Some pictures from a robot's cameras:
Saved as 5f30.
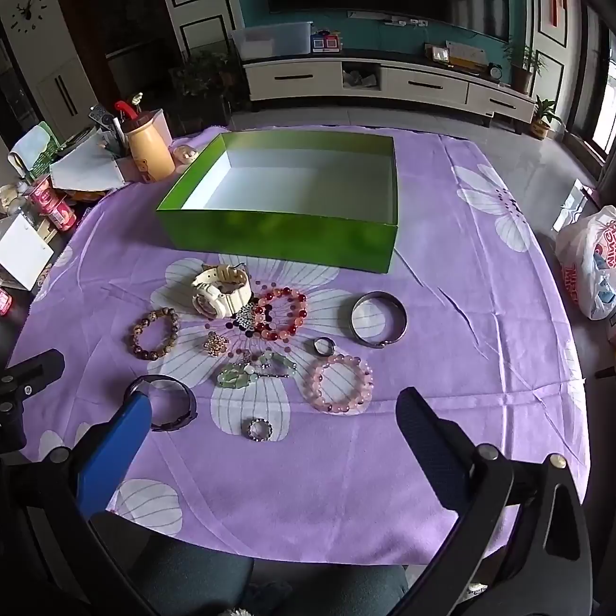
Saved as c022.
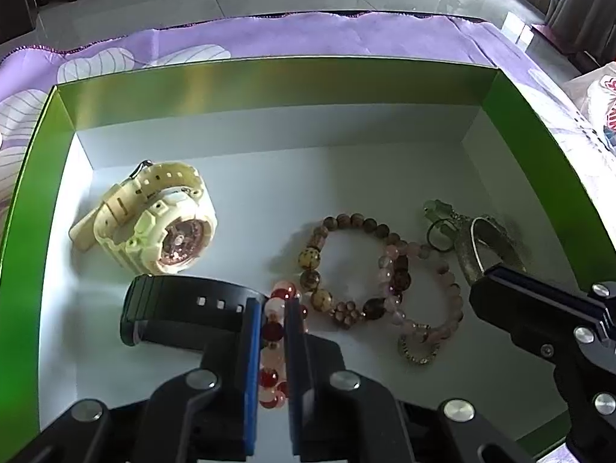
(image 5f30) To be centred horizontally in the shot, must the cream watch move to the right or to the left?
right
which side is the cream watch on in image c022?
left
